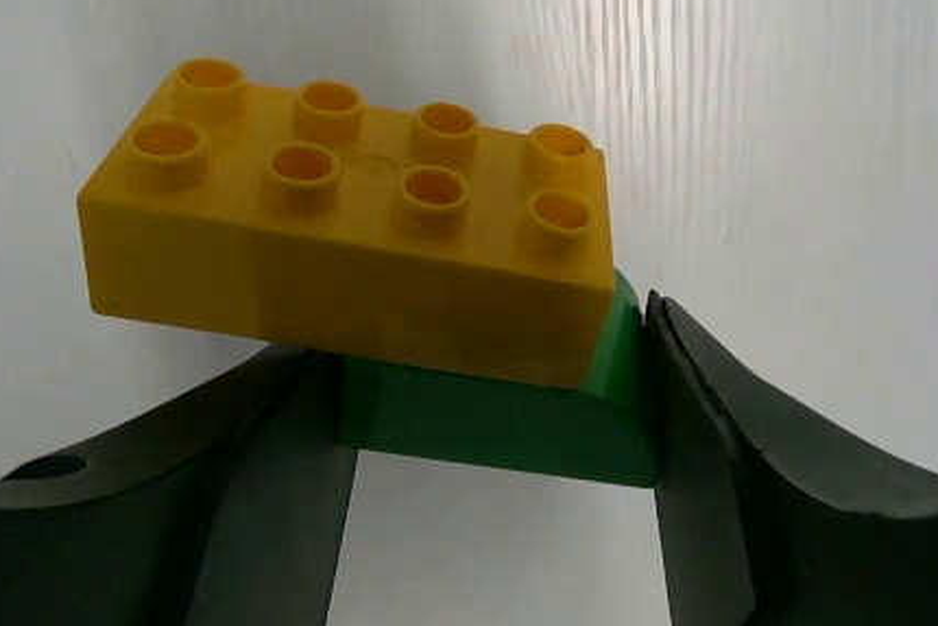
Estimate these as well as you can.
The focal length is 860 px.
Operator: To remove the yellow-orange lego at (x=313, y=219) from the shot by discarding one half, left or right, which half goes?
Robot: Left.
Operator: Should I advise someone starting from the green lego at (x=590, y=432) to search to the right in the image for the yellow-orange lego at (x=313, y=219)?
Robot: No.
